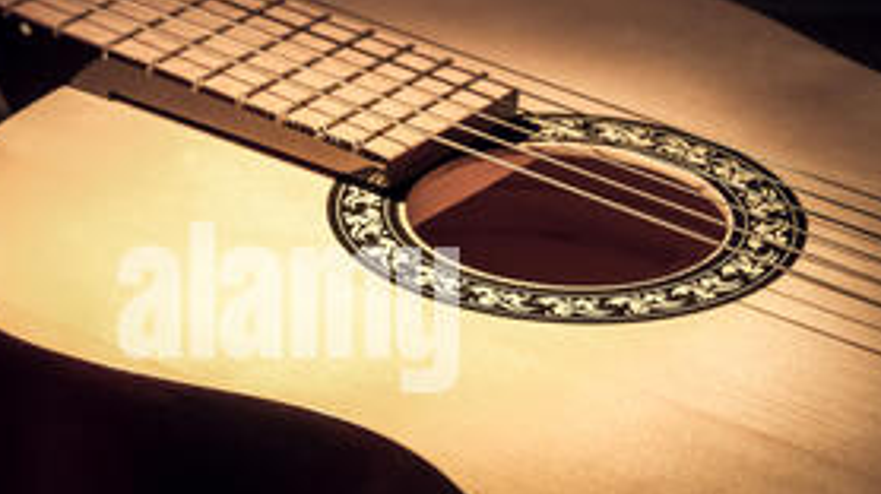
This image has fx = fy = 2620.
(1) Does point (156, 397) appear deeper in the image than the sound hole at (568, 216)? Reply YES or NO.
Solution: NO.
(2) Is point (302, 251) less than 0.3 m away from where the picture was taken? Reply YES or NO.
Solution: NO.
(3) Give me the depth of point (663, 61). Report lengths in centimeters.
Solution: Roughly 73.6 cm.
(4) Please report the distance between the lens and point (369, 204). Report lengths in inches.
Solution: Estimated at 26.1 in.
